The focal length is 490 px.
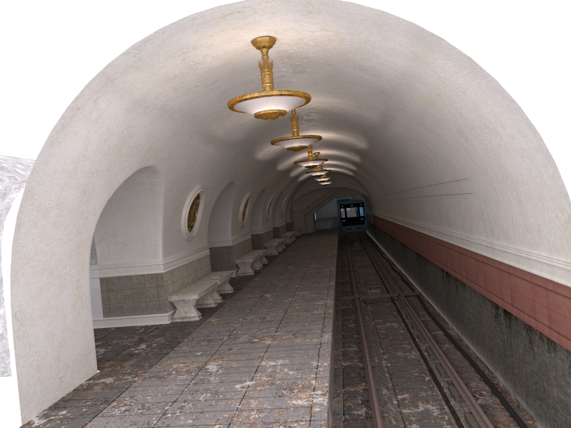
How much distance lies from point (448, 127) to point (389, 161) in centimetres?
714

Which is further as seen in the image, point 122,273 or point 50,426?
point 122,273

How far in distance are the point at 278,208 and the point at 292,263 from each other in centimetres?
1004

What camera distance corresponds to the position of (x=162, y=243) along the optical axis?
31.0 feet

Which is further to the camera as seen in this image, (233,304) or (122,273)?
(233,304)

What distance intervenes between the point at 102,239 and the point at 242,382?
16.5 feet

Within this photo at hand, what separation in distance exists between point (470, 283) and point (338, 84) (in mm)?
4162

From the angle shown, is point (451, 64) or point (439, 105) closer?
point (451, 64)

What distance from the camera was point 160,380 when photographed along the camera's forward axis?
611 centimetres

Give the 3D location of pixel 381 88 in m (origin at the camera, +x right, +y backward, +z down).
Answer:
(1.43, -7.36, -1.86)

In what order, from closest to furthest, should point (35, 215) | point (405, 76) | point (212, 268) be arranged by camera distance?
1. point (35, 215)
2. point (405, 76)
3. point (212, 268)

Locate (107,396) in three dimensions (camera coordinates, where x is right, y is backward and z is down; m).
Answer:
(-2.06, -5.73, 2.12)

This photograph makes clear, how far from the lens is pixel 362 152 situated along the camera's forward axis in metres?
16.1

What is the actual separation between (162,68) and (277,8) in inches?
62.4

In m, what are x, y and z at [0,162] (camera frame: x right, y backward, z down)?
(-6.25, -10.84, -1.13)

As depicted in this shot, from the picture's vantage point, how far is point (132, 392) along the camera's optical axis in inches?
228

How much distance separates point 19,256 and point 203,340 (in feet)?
11.3

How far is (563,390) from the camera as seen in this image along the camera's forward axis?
5.43m

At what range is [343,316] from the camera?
517 inches

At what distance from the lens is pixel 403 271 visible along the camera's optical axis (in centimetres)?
1962

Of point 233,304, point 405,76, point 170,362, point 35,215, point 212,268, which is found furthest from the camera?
point 212,268

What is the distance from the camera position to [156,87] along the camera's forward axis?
6.08m

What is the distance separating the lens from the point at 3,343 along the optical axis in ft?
22.6
